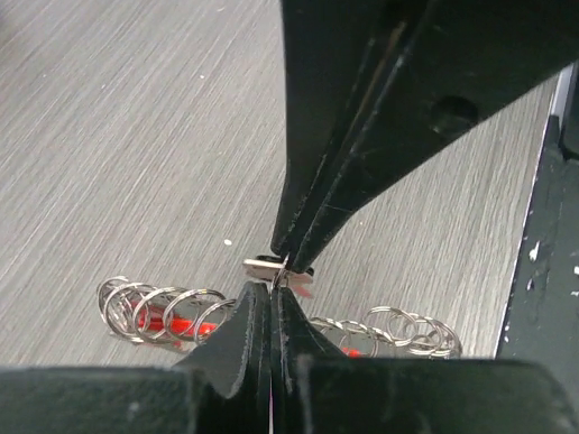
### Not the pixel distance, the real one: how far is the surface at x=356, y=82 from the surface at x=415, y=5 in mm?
~19 mm

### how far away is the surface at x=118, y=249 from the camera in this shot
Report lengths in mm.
~315 mm

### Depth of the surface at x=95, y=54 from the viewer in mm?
~427 mm

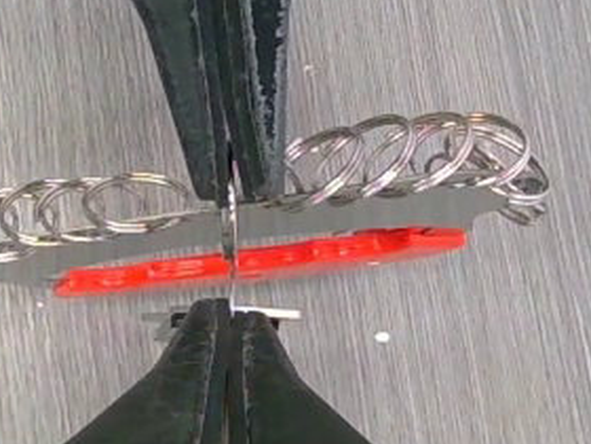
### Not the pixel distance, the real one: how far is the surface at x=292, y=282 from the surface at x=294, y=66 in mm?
~89 mm

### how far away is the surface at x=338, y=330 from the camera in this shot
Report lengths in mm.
~330 mm

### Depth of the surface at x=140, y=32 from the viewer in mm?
~325 mm

